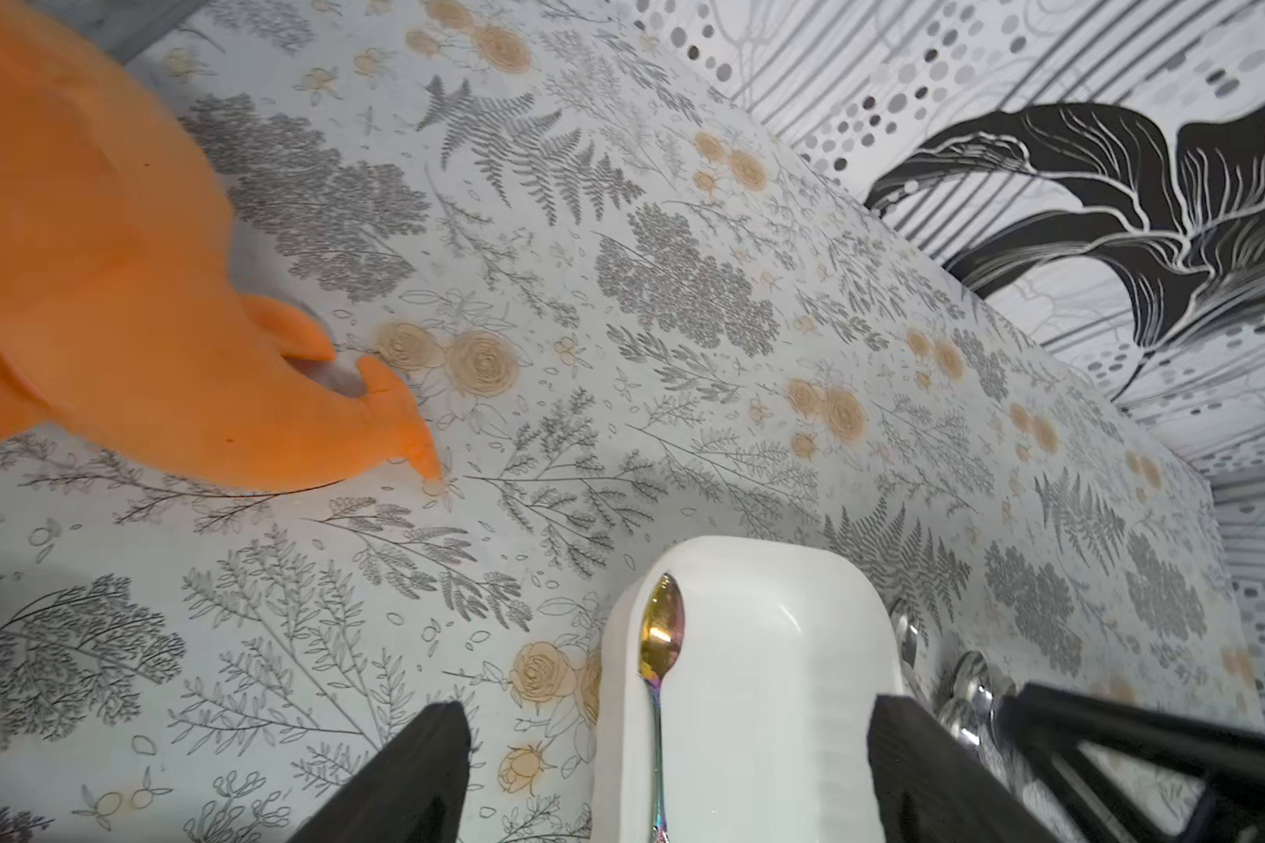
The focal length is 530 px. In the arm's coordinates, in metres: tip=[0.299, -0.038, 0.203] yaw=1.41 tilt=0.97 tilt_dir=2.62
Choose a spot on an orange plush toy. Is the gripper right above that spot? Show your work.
Orange plush toy: at (63, 206)
Where the gripper would land: (475, 688)
Gap right in the picture ≈ -0.162 m
Gap up in the picture ≈ 0.140 m
Picture right, in the arm's axes = (cos(yaw), sin(yaw)) = (cos(1.41), sin(1.41)) = (0.160, 0.987)
Picture up, in the arm's axes = (-sin(yaw), cos(yaw)) = (-0.987, 0.160)
Move = gap right × picture right + gap up × picture up = -0.162 × (0.160, 0.987) + 0.140 × (-0.987, 0.160) = (-0.164, -0.137) m
Target = tip + move = (0.299, -0.038) + (-0.164, -0.137) = (0.135, -0.175) m
Distance to move = √((-0.164)² + (-0.137)²) = 0.214 m
Lined up (within 0.02 m)? 0.214 ≥ 0.02, so no
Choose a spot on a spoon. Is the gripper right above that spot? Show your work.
Spoon: at (670, 635)
Where the gripper would land: (475, 688)
Gap right in the picture ≈ 0.096 m
Gap up in the picture ≈ 0.024 m
Picture right, in the arm's axes = (cos(yaw), sin(yaw)) = (cos(1.41), sin(1.41)) = (0.160, 0.987)
Picture up, in the arm's axes = (-sin(yaw), cos(yaw)) = (-0.987, 0.160)
Move = gap right × picture right + gap up × picture up = 0.096 × (0.160, 0.987) + 0.024 × (-0.987, 0.160) = (-0.008, 0.099) m
Target = tip + move = (0.299, -0.038) + (-0.008, 0.099) = (0.291, 0.061) m
Distance to move = √((-0.008)² + 0.099²) = 0.099 m
Lined up (within 0.02 m)? 0.099 ≥ 0.02, so no
